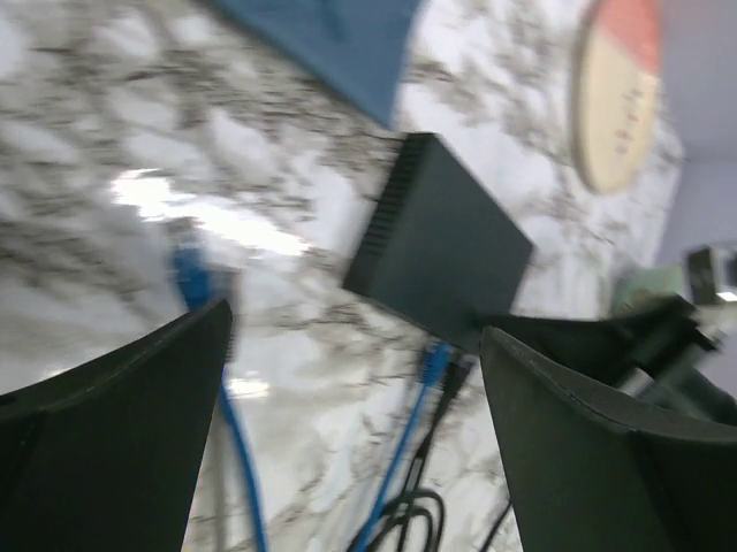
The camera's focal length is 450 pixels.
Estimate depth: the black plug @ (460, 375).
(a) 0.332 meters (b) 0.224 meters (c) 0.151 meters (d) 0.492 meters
a
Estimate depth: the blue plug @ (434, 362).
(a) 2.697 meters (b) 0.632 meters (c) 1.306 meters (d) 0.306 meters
d
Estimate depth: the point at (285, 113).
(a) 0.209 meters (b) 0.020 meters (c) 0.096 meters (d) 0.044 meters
a
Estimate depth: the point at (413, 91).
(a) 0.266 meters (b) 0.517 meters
a
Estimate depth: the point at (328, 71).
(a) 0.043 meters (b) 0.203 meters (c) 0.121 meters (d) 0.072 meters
b
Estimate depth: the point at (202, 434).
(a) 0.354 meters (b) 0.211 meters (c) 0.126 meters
c
